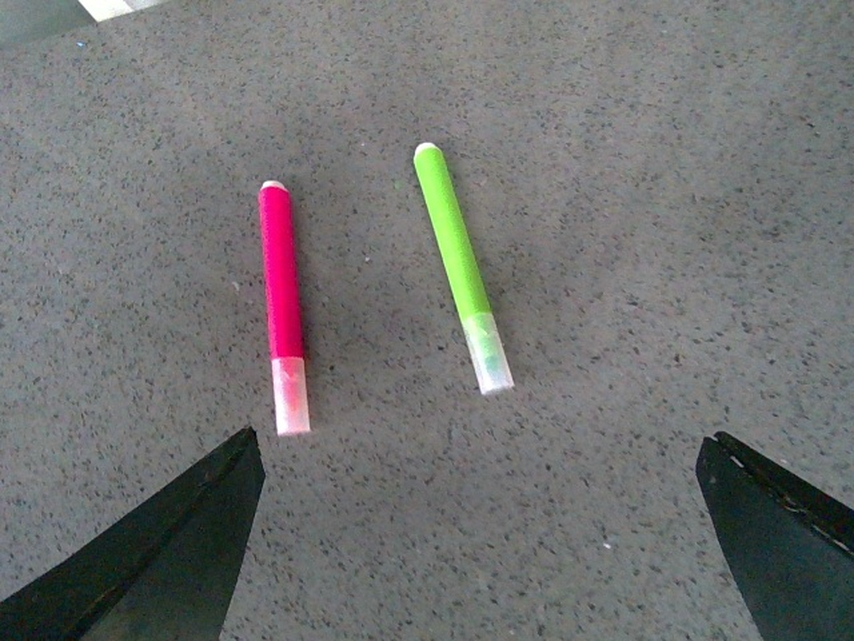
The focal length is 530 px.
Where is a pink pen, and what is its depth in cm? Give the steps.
Position in the image: (274, 199)
Opposite edges: (273, 181), (293, 433)
Size in the image = √((293 - 273)² + (433 - 181)²) = 253 px
Real size ≈ 13.2 cm
Distance from the camera = focal length × real size / size in the image = 530 × 13.2 / 253 = 27.7 cm
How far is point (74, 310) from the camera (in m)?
0.289
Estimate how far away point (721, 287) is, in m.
0.243
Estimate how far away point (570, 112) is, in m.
0.279
